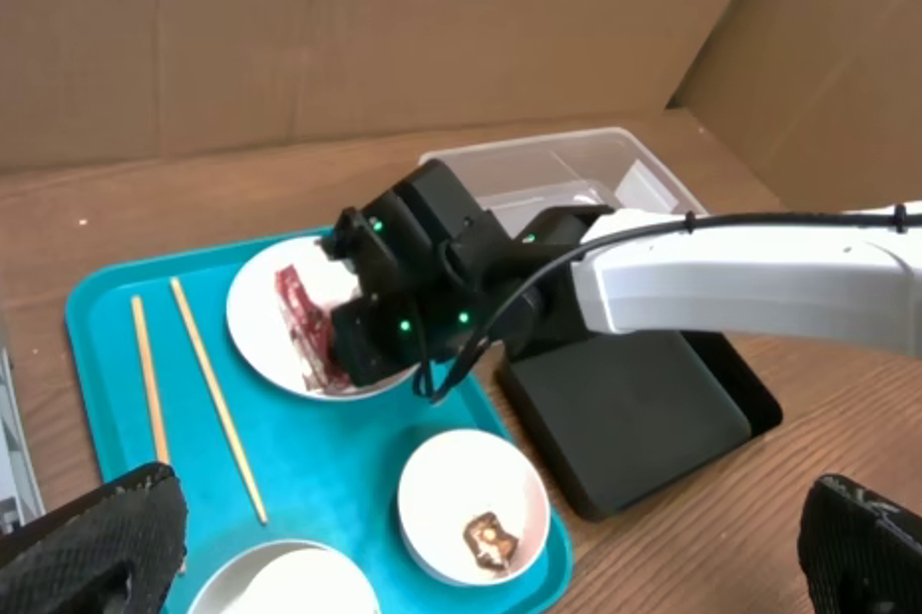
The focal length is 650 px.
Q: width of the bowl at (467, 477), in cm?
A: Roughly 12.1 centimeters
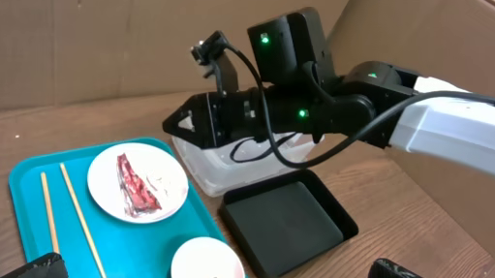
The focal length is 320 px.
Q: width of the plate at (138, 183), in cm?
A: Roughly 18.5 centimeters
